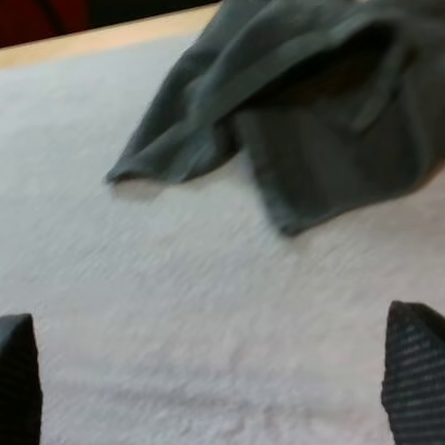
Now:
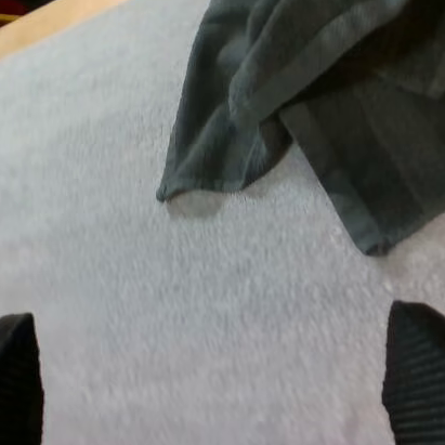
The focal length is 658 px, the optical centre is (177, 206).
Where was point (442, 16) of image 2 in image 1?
[374, 69]
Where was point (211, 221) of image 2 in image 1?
[149, 203]
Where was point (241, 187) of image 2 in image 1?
[184, 180]
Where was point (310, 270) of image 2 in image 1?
[228, 243]
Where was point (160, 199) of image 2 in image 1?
[108, 180]
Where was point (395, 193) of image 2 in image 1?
[311, 193]
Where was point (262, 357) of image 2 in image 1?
[169, 303]
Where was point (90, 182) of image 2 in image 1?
[43, 167]
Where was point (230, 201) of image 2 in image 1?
[170, 190]
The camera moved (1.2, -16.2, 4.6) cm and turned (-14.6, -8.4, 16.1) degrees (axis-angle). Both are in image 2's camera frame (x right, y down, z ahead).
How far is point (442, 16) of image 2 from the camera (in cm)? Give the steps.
Same point in image 1: (374, 69)
Lens distortion: small
Without the rotation = (374, 69) rotated by (14.6, 8.4, -16.1) degrees = (431, -207)
Disparity in y = -207 - 16 = -223 px
Pixels from centre = -207 - 206 = -413 px
Depth = (focal length * move down - pixels from centre * move ahead) / disparity = (658 * (-16.2) - (-413) * 4.6) / (-223) = (-10659.6 - (-1899.8)) / (-223) = -8759.8 / (-223) = 39.3 cm
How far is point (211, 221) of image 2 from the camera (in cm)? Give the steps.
Same point in image 1: (149, 203)
Lens distortion: small
Without the rotation = (149, 203) rotated by (14.6, 8.4, -16.1) degrees = (222, 27)
Disparity in y = 27 - 221 = -194 px
Pixels from centre = 27 - 206 = -179 px
Depth = (focal length * move down - pixels from centre * move ahead) / disparity = (658 * (-16.2) - (-179) * 4.6) / (-194) = (-10659.6 - (-823.4)) / (-194) = -9836.2 / (-194) = 50.7 cm
